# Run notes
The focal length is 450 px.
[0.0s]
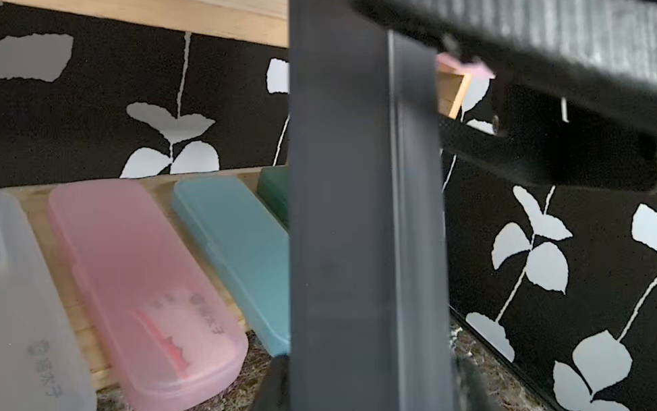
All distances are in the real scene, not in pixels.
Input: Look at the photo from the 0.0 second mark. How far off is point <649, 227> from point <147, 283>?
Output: approximately 68.1 cm
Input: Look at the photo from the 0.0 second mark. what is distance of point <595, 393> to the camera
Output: approximately 74.5 cm
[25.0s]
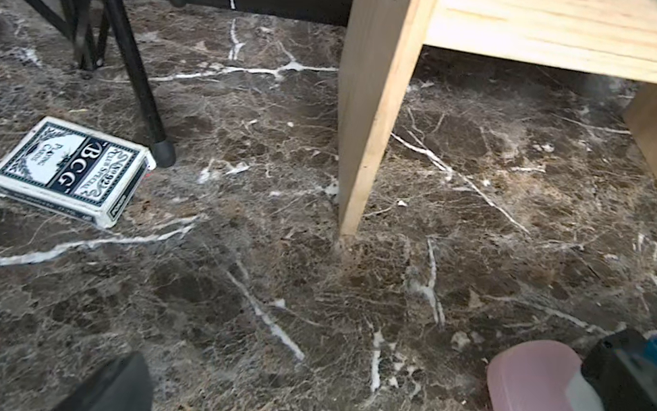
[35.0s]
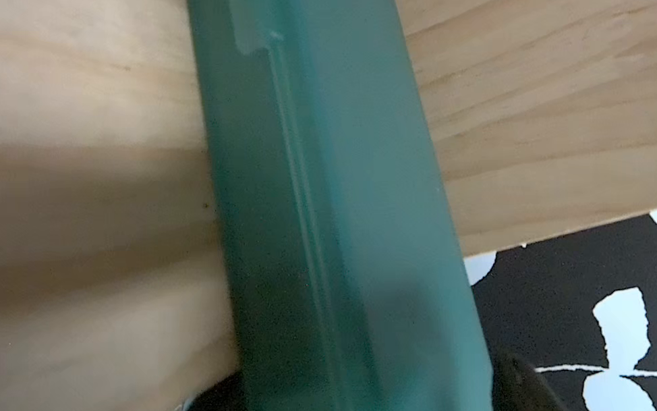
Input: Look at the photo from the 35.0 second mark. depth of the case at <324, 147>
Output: approximately 7.6 cm
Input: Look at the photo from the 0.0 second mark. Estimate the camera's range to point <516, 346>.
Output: approximately 83.9 cm
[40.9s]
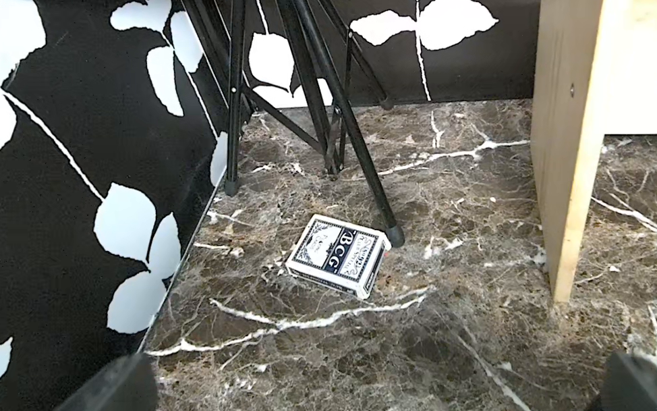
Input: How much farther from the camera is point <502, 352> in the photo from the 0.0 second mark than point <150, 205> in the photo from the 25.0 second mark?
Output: 46.4 cm
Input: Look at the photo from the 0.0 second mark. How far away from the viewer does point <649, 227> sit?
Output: approximately 64.8 cm
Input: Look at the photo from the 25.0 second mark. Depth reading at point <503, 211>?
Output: approximately 44.3 cm
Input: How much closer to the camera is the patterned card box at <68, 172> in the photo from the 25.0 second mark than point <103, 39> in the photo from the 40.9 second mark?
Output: 11.0 cm
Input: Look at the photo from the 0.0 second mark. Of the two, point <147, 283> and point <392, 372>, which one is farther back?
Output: point <147, 283>
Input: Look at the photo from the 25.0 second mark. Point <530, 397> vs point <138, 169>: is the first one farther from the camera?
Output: no
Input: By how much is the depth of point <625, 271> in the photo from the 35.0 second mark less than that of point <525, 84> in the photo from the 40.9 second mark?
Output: 13.3 cm
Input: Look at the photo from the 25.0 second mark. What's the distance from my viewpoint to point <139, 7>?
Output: approximately 52.2 cm
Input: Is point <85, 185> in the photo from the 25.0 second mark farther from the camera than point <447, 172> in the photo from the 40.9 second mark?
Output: no
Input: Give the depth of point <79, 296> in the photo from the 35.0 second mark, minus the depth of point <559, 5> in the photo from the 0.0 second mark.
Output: 2.4 cm
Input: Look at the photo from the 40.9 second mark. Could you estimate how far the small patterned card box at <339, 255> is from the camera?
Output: approximately 49.1 cm
